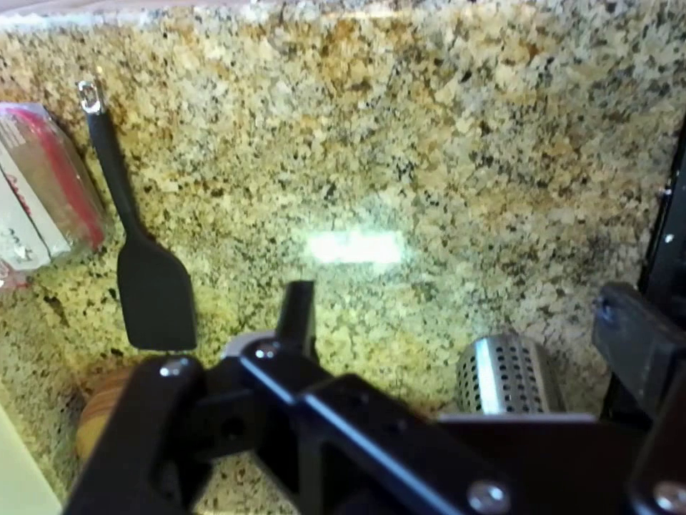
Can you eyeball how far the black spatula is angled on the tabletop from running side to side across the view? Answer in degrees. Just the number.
87

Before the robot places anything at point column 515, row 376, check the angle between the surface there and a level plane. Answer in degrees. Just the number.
90

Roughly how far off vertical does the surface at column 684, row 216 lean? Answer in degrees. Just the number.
76

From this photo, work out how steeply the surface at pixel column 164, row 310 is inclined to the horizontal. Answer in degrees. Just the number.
3

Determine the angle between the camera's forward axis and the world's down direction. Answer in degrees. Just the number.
33

